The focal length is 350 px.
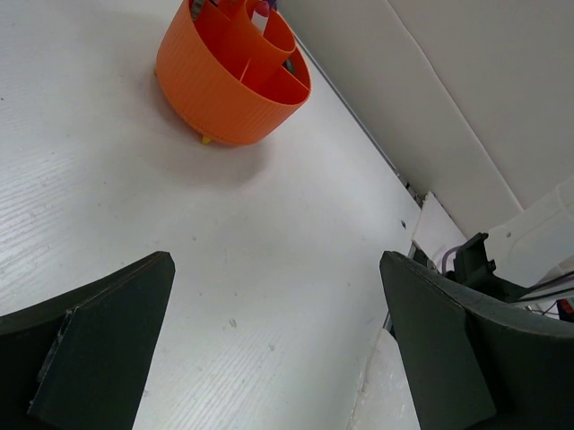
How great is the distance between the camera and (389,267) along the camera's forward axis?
14.1 cm

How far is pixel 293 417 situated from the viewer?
1.018ft

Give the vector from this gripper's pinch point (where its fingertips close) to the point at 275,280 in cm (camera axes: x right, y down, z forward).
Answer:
(-0.8, 4.7, 21.3)

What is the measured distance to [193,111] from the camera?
1.095ft

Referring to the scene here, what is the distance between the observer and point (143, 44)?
380 millimetres

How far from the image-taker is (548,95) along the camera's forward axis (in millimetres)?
559

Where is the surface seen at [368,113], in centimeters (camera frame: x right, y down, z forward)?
(15.8, -21.5, 70.4)

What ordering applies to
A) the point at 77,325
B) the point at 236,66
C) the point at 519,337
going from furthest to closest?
the point at 236,66 > the point at 77,325 > the point at 519,337

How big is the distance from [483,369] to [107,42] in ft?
1.349

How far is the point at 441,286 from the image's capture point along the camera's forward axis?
10.1cm

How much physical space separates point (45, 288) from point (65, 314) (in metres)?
0.184

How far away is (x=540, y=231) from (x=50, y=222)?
0.448 metres

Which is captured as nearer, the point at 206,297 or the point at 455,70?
the point at 206,297

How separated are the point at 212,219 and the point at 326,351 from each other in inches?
7.18

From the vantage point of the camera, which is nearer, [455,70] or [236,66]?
[236,66]

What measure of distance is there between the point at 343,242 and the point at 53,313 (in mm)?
408

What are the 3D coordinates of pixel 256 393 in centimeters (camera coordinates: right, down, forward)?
(-2.8, 14.8, 29.7)

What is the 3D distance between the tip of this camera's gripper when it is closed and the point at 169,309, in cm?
16.6

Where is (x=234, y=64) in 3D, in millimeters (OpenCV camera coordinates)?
(-52, -147, 330)

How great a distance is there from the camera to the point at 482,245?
1.421 ft

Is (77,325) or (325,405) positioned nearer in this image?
(77,325)

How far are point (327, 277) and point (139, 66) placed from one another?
310 millimetres

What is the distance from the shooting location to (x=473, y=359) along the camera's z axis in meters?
0.077

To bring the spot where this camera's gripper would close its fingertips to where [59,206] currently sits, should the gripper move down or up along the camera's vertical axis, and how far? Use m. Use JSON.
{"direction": "up", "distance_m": 0.026}

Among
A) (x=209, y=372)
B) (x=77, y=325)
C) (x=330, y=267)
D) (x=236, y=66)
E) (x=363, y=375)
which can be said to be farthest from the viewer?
(x=330, y=267)

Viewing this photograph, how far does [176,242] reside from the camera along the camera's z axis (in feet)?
1.006

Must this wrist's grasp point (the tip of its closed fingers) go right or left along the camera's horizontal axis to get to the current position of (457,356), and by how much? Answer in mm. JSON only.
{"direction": "right", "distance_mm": 47}
